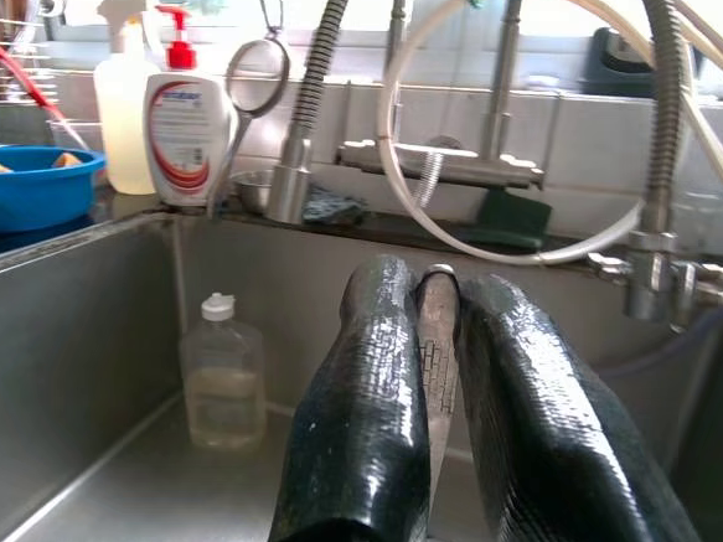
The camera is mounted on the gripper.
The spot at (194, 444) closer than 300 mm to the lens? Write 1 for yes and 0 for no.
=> 0
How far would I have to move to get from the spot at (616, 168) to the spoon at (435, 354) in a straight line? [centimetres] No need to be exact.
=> About 39 cm apart.
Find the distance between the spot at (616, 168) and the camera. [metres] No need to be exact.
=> Looks like 0.42 m.
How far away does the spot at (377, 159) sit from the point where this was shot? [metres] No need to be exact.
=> About 0.45 m from the camera.
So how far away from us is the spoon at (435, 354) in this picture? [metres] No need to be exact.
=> Estimated at 0.10 m.
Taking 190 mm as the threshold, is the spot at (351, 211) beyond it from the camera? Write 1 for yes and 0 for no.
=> 1
